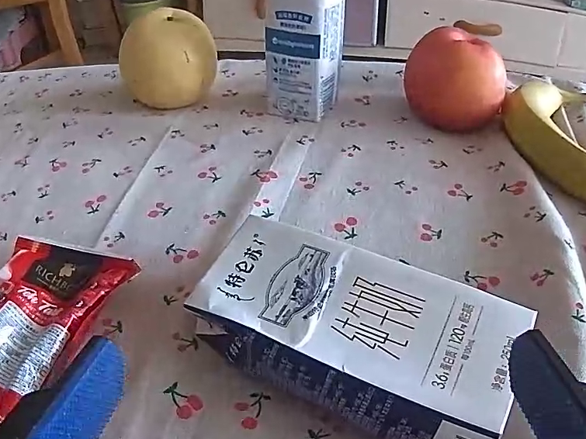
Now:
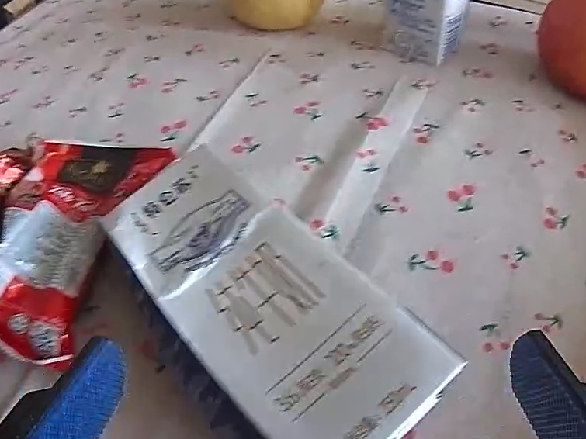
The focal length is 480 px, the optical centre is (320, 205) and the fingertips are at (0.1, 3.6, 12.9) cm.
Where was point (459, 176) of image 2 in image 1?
[342, 211]
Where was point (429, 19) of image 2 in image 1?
[306, 82]
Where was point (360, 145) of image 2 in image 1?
[256, 196]
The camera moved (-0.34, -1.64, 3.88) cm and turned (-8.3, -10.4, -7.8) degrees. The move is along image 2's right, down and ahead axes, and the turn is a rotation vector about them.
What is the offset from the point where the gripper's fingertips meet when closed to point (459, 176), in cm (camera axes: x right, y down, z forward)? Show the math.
Match in image 1: (342, 211)
Lens distortion: small
Without the rotation = (342, 211) rotated by (8.3, 10.4, 7.8) degrees = (435, 150)
Shift in y = 150 - 176 = -26 px
Pixels from centre = 150 - 205 = -55 px
Depth = (focal length · move down - pixels from centre · move ahead) / shift = (480 · (-1.64) - (-55) · 3.88) / (-26) = (-787.2 - (-213.4)) / (-26) = -573.8 / (-26) = 22.1 cm
Right of the camera ≈ 6.6 cm
Down from the camera ≈ -1.4 cm
From the fingertips = (right, down, depth) - fingertips = (6.6, -1.4, 22.1) - (0.1, 3.6, 12.9) = (6.5, -5.0, 9.2) cm
Between the fingers? no
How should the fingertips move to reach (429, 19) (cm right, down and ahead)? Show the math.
Match in image 1: (306, 82)
Lens distortion: too large to triangulate
Depth ≈ 27.2 cm
Right of the camera ≈ 6.7 cm
Down from the camera ≈ -11.4 cm
From the fingertips = (right, down, depth) - fingertips = (6.7, -11.4, 27.2) - (0.1, 3.6, 12.9) = (6.6, -15.0, 14.3) cm
Between the fingers? no
